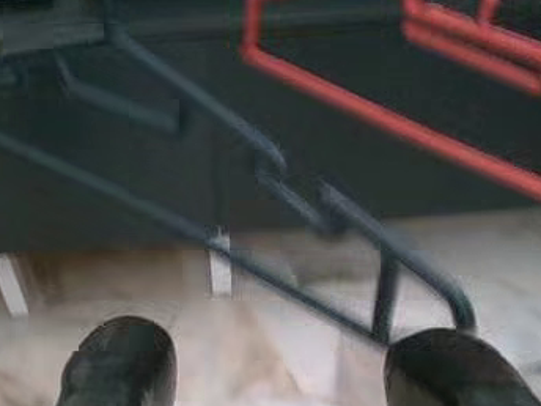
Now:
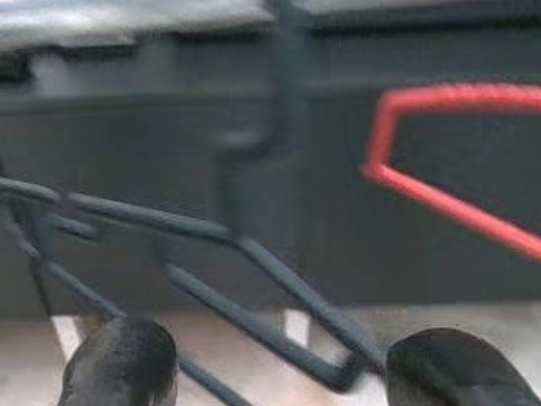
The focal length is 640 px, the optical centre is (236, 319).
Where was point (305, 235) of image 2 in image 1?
[221, 164]
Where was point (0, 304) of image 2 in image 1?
out of view
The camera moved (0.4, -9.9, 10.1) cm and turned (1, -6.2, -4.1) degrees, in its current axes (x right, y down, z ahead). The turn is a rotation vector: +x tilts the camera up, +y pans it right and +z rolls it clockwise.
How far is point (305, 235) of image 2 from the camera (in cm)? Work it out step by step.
Match in image 1: (221, 164)
Lens distortion: small
With the camera's turn undone = (221, 164) rotated by (-1, 6.2, 4.1) degrees = (301, 177)
Parallax in y = 177 − 235 = -58 px
Pixels from centre = 177 − 319 = -142 px
Depth = (focal length × move down − pixels from centre × move ahead) / parallax = (640 × (-9.9) − (-142) × 10.1) / (-58) = (-6336 − (-1434.2)) / (-58) = -4901.8 / (-58) = 84.5 cm
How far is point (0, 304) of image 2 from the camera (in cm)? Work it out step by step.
Match in image 1: out of view, so can't triangulate
Estimated depth ≈ 92.5 cm
